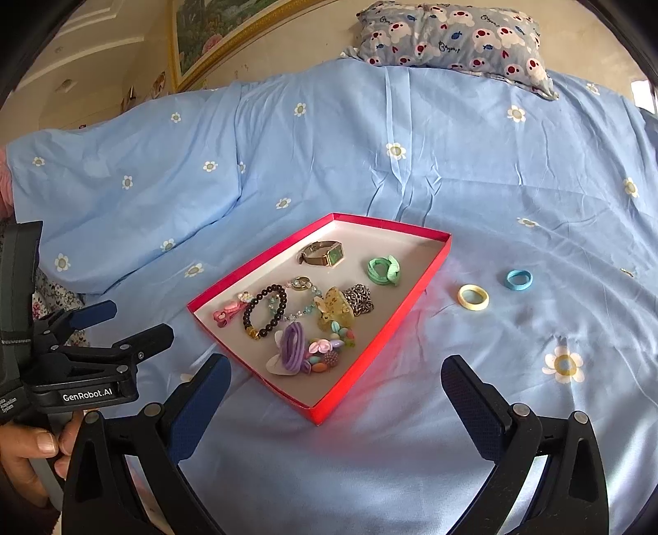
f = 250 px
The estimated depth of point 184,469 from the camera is 128 mm.
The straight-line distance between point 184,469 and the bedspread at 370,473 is 139 mm.
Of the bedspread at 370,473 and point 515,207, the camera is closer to the bedspread at 370,473.
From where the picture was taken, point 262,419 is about 167 mm away.
